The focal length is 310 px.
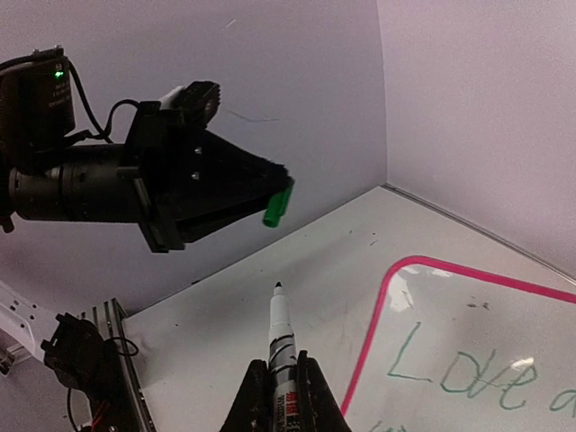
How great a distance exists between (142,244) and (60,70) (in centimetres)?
42.9

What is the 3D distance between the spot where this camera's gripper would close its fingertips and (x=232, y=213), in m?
0.129

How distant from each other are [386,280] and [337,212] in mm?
534

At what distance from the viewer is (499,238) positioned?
56.4cm

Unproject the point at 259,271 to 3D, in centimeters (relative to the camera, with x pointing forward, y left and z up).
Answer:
(60.1, 4.3, -10.6)

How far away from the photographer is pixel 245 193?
194 mm

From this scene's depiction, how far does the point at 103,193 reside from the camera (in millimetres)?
174

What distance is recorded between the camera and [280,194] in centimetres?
20.5

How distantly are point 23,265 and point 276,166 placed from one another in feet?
1.673

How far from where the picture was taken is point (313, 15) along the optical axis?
52.0 centimetres

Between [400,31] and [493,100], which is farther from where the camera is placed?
[400,31]

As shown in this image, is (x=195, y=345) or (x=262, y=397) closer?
(x=262, y=397)

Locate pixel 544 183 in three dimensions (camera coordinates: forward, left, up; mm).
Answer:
(441, -498, 65)

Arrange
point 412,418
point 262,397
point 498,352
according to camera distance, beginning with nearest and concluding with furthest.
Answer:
1. point 262,397
2. point 498,352
3. point 412,418

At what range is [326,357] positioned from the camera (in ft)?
1.372

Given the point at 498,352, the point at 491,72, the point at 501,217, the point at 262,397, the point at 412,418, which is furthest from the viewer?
the point at 501,217

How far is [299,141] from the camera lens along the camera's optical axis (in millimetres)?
627

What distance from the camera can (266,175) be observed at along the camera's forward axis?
0.672 ft

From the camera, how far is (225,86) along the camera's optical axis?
0.497 meters

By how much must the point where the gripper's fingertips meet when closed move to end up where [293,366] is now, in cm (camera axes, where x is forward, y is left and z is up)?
(-0.8, -0.1, 0.6)

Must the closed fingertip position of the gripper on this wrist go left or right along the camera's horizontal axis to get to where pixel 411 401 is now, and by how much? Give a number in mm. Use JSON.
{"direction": "right", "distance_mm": 90}

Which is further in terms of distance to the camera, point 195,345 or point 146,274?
point 146,274

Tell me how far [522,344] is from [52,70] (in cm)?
33.3

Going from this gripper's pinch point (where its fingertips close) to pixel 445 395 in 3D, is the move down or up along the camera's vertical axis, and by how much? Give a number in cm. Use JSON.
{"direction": "down", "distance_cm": 7.0}

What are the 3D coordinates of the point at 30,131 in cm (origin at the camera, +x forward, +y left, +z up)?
(14.3, 15.5, 5.3)

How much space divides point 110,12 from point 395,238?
0.665 meters

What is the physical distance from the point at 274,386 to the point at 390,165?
807 millimetres
